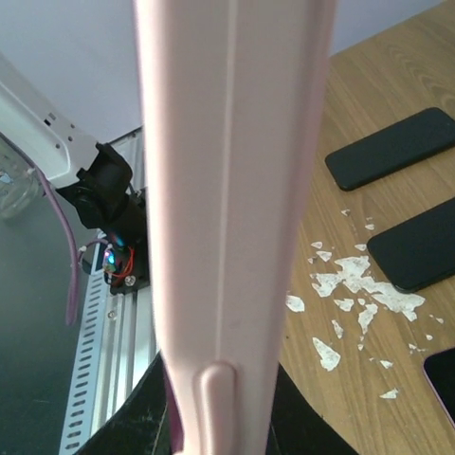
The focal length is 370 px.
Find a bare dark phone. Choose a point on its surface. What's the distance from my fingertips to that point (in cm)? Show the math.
Where the fingertips would meet: pixel (215, 356), depth ≈ 9.6 cm
Bare dark phone: pixel (424, 135), depth ≈ 43.4 cm
Ahead = object depth − fingertip depth = 43.4 − 9.6 = 33.8 cm
Right of the fingertips ≈ 24.8 cm
Down from the fingertips ≈ -14.4 cm
Total distance = √(ahead² + right² + down²) = √(33.8² + 24.8² + (-14.4)²) = 44.3 cm
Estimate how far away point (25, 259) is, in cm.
66.7
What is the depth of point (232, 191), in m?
0.047
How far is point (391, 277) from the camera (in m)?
0.348
